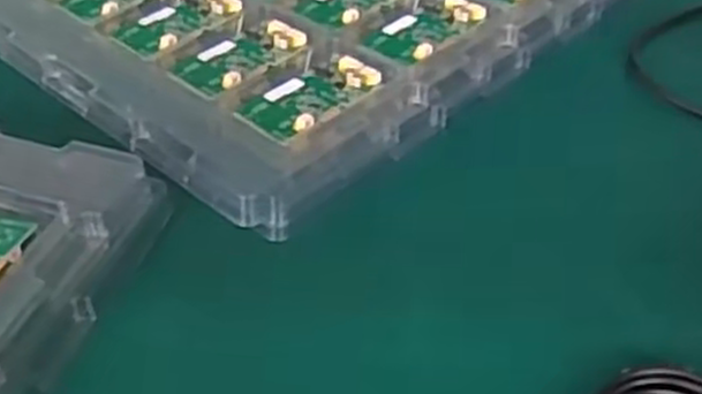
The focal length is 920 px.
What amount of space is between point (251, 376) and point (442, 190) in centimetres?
17.9

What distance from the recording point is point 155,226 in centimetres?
54.4

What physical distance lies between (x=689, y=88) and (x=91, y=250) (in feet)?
1.43

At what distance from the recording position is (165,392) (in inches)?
18.25

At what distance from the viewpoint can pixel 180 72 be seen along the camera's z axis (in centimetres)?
61.9

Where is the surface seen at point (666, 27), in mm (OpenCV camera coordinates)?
(243, -132, 731)

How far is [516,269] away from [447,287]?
0.04 meters

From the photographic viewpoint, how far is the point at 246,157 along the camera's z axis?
1.838ft

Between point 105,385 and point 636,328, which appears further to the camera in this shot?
point 636,328

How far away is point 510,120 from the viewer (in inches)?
25.14

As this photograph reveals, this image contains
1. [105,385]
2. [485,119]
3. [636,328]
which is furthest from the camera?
[485,119]

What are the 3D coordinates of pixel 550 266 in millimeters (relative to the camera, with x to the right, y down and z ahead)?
(113, 40, 538)

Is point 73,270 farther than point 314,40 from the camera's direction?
No

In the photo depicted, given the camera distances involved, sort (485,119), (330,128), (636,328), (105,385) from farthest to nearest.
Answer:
(485,119)
(330,128)
(636,328)
(105,385)

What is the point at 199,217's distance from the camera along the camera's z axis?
55.6cm

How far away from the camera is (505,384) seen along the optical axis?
0.47 m

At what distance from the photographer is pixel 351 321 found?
507 millimetres

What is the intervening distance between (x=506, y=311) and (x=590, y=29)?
0.31m

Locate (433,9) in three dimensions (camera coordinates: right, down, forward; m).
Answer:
(0.061, -0.140, 0.690)

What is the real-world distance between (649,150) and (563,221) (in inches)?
3.78

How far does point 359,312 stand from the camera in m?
0.51

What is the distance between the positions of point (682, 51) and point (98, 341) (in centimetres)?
47.9
